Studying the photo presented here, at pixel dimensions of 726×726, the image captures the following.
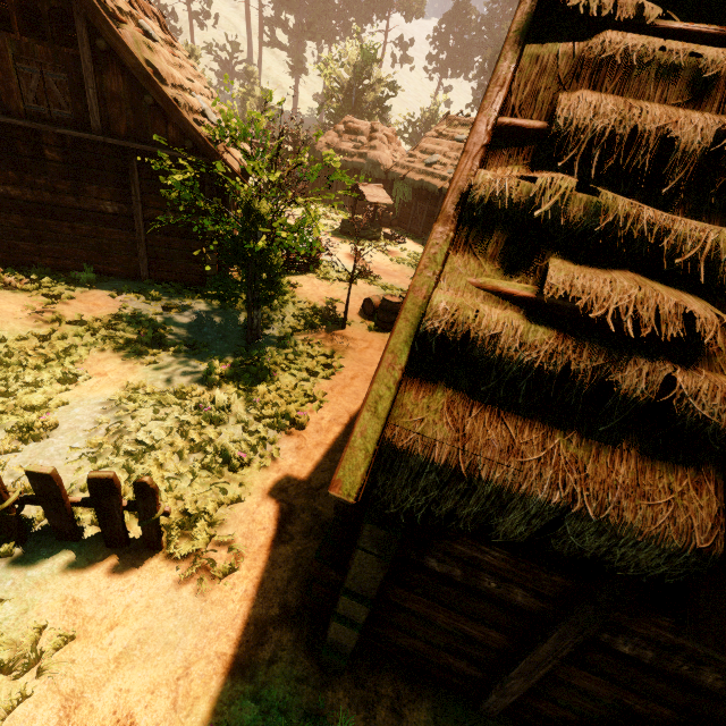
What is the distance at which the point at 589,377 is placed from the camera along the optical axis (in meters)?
2.14

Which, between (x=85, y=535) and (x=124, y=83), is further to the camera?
(x=124, y=83)

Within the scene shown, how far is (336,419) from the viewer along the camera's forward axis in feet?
25.0

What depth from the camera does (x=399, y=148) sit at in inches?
1201

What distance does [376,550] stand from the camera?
2.94 meters

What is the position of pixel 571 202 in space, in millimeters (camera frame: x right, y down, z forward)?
(1398, -1078, 2438)

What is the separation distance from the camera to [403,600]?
3631 mm

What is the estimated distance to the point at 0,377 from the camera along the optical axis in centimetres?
687

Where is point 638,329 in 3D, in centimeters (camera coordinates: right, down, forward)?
(173, -21, 228)

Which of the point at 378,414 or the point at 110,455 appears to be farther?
the point at 110,455

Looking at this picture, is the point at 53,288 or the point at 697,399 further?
the point at 53,288

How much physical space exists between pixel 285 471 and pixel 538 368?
16.4 feet

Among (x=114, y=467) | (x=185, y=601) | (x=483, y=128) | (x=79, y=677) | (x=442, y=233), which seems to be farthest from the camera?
(x=114, y=467)

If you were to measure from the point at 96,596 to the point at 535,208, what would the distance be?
593 cm

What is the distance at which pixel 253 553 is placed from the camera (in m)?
4.95

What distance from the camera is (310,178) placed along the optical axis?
28.6ft

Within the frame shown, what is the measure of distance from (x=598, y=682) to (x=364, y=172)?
98.1ft

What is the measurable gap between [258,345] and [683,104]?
8887 millimetres

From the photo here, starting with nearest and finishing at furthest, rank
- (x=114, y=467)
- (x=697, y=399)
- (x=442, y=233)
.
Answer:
(x=697, y=399)
(x=442, y=233)
(x=114, y=467)

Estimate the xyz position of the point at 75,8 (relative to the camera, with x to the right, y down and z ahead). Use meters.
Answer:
(-6.39, -7.87, 8.06)

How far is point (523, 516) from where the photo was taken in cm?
219

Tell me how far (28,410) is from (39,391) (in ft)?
2.08

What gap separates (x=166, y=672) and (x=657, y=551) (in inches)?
181
